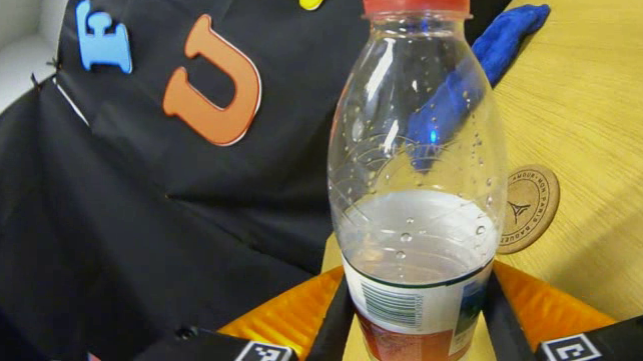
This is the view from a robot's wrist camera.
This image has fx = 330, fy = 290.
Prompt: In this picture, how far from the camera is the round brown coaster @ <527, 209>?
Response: 222 mm.

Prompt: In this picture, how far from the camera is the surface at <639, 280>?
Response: 105 mm.

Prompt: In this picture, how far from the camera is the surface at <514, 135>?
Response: 299 mm.

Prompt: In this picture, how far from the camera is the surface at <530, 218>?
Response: 214 mm.

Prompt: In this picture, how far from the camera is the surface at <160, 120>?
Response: 784 mm.

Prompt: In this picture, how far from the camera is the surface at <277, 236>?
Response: 878 mm.

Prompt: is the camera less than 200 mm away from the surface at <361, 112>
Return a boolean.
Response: True

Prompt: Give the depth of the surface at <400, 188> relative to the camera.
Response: 84 mm.

